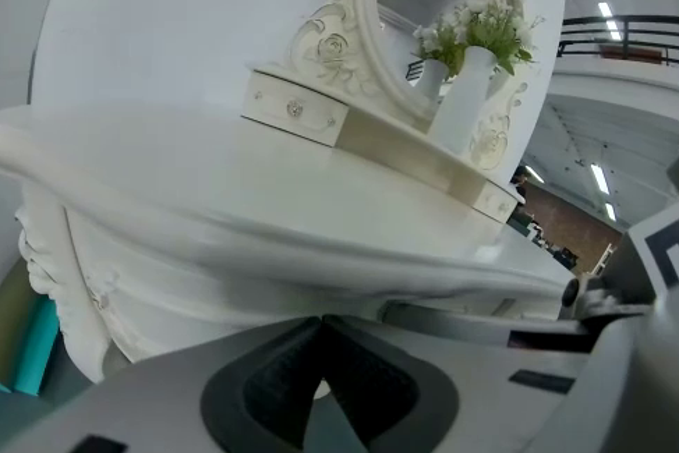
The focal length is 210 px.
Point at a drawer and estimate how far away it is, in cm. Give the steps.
Pixel: (287, 106)
Opposite edges: (286, 130), (302, 86)
Size in the image = sqrt((302 - 286)**2 + (130 - 86)**2) = 47 px
Real size ~ 7.3 cm
Distance = focal length * real size / size in the image = 210 * 7.3 / 47 = 32.6 cm
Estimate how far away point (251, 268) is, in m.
0.074
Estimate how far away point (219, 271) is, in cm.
7.4
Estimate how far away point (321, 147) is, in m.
0.335
